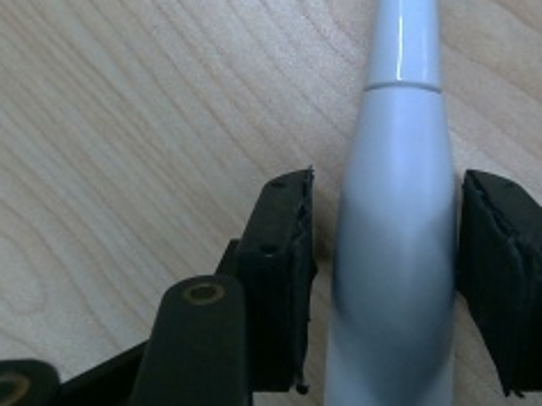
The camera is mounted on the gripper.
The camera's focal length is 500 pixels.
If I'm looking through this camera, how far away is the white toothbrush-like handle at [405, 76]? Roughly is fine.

0.08 meters.

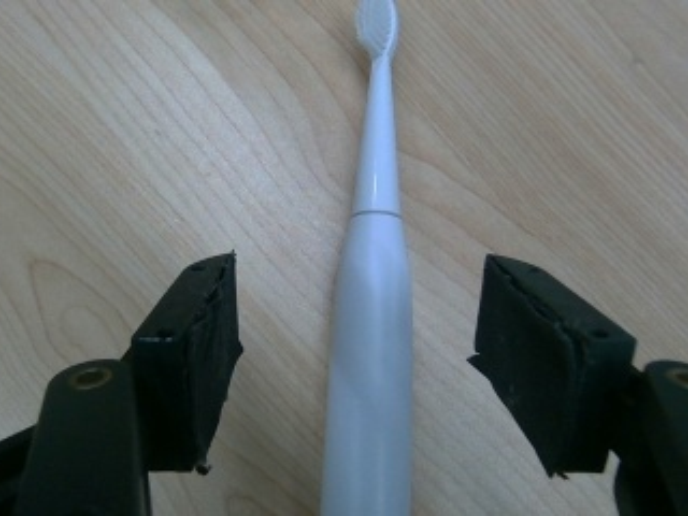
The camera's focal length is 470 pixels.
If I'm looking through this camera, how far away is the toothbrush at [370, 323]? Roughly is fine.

0.14 meters.

